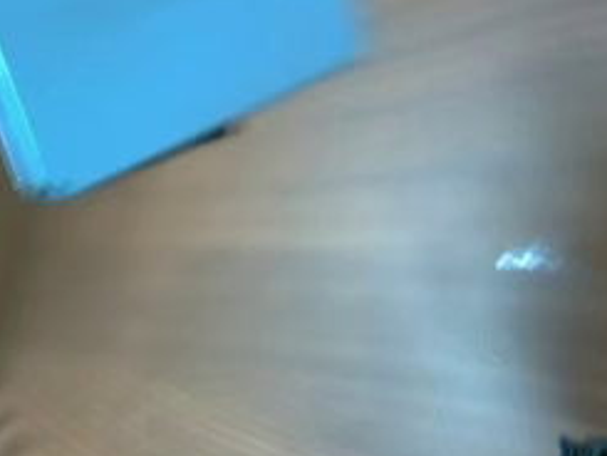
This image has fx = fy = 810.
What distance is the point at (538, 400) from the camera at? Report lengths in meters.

Looks like 0.429 meters.

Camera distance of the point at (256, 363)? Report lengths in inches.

It's roughly 23.3 inches from the lens.

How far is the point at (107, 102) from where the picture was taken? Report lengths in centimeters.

Around 24.0 centimeters.

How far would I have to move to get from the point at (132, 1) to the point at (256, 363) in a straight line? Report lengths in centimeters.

About 38.7 centimeters apart.

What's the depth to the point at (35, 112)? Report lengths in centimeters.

It's about 22.5 centimeters away.

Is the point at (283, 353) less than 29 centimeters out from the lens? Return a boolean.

False

